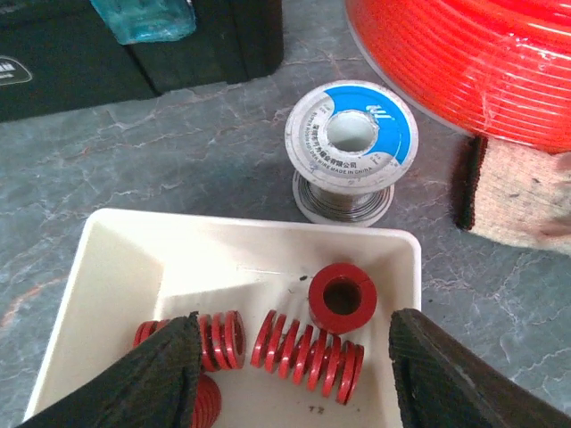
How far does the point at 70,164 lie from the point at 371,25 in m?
0.236

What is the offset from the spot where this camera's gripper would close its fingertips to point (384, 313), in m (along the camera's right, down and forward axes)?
(0.047, 0.015, 0.069)

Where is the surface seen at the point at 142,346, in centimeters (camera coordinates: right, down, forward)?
(-3.0, 2.8, 7.2)

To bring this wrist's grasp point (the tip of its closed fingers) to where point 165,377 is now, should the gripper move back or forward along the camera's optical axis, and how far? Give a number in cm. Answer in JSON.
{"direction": "back", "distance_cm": 3.1}

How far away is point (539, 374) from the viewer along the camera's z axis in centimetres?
18.0

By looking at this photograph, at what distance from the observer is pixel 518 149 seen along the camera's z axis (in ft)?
0.689

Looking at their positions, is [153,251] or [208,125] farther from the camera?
[208,125]

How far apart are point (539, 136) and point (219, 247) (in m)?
0.197

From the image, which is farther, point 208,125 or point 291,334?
point 208,125

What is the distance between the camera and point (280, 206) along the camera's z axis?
225mm

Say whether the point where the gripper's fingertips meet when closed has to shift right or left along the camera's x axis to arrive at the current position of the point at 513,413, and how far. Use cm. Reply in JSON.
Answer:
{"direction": "right", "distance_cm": 3.4}

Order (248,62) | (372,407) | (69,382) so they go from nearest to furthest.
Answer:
(69,382)
(372,407)
(248,62)

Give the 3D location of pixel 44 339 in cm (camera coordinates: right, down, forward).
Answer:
(-14.5, 7.7, 20.7)

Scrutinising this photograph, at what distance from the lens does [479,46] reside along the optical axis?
0.577 feet

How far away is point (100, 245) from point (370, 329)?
0.143 metres

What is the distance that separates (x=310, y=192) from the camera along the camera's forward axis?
216mm

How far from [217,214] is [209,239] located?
0.197 ft

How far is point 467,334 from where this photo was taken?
190mm

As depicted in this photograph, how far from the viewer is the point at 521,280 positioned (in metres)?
0.197

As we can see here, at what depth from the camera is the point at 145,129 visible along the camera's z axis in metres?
0.254

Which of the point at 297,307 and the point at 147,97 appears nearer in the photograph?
the point at 297,307

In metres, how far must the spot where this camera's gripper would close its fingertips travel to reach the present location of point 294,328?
0.082

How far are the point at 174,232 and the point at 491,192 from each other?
18.0cm

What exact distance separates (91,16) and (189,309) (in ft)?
0.556

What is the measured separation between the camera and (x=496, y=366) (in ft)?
0.603

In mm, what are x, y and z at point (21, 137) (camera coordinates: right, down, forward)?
(-199, -57, 260)

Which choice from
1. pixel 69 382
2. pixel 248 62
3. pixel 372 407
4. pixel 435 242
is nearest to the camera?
pixel 69 382
